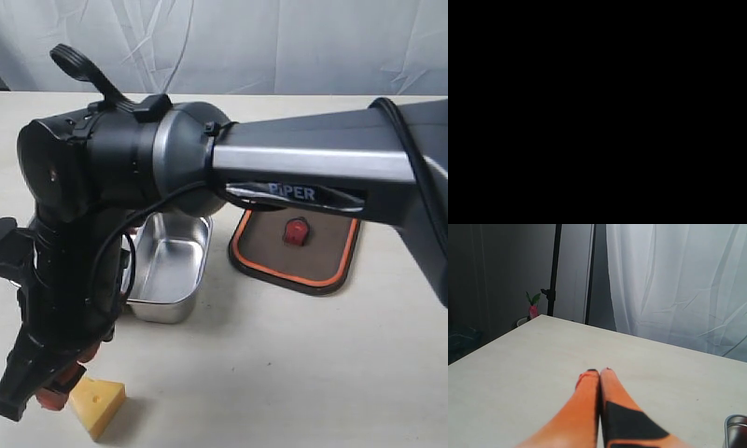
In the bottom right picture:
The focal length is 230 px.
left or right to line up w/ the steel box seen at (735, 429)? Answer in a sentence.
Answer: Relative to my fingers, the steel box seen at (735, 429) is on my right.
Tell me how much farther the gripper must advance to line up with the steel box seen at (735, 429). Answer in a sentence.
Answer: Along the gripper's pointing direction, the steel box seen at (735, 429) lies ahead of the fingertips by 158 millimeters.
